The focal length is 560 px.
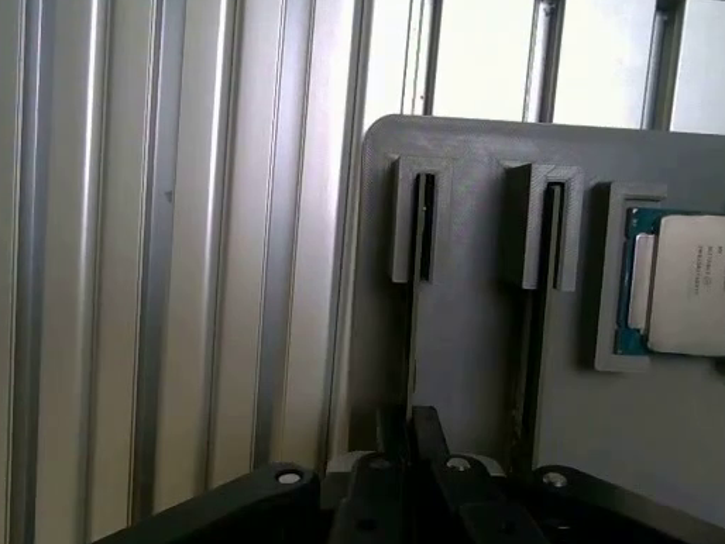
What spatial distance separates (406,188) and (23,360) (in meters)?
0.138

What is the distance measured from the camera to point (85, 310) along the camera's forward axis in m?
0.180

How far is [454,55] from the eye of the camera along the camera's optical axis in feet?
0.579

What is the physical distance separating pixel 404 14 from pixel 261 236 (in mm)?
84

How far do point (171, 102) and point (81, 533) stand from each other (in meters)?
0.146

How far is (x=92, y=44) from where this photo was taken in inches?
6.80

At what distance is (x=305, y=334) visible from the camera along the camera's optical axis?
0.600 feet

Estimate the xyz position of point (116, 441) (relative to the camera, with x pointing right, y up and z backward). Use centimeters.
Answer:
(-8.2, -5.6, -18.3)

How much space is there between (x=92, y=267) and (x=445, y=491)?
13.7 cm

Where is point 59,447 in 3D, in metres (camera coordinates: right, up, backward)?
(-0.100, -0.058, -0.182)

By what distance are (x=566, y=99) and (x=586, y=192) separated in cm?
3.2

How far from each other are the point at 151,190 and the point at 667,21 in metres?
0.179

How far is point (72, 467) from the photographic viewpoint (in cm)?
18.3

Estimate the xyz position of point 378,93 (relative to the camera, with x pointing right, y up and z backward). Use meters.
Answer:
(0.005, 0.057, -0.177)

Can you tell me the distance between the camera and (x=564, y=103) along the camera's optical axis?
0.179 meters

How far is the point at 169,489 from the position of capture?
7.30 inches

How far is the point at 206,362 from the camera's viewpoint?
0.602 feet

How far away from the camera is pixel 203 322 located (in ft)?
0.596
